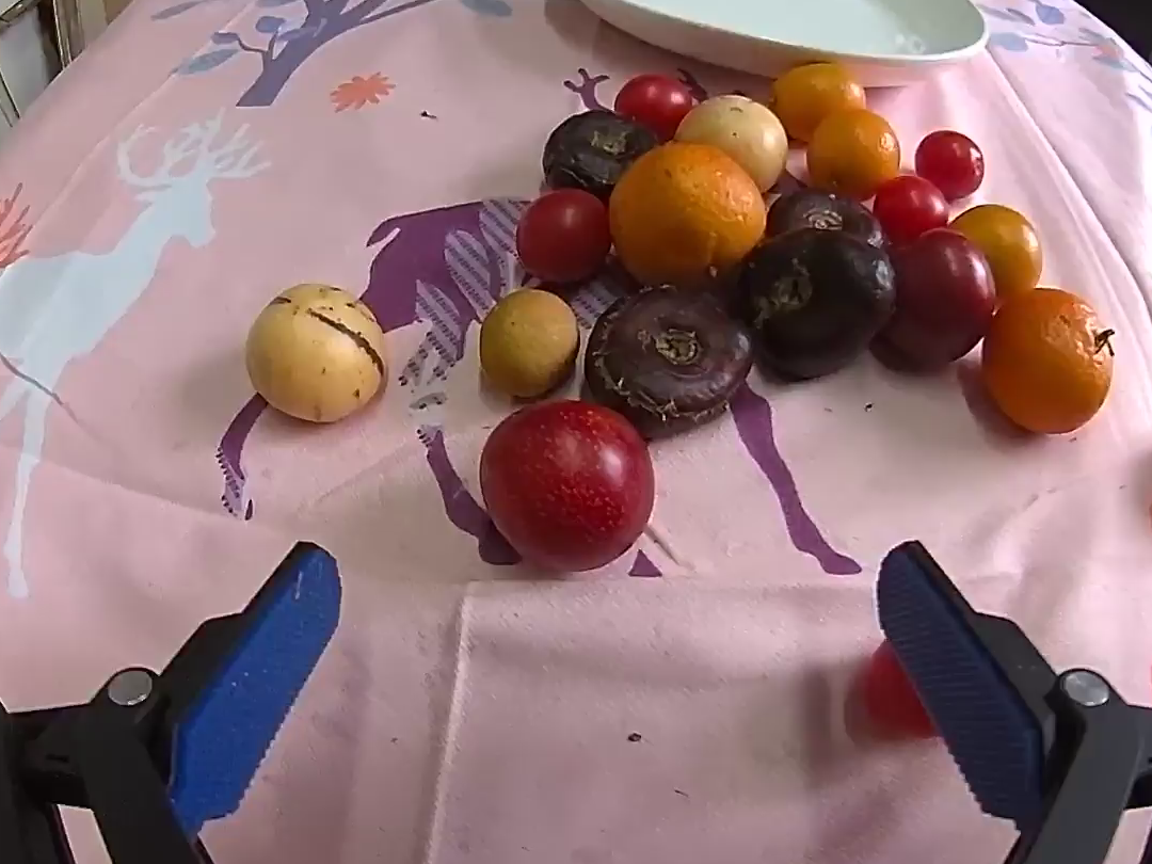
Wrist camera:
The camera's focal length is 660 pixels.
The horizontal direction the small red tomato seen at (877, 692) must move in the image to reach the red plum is left.
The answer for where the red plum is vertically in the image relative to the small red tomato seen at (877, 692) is up.
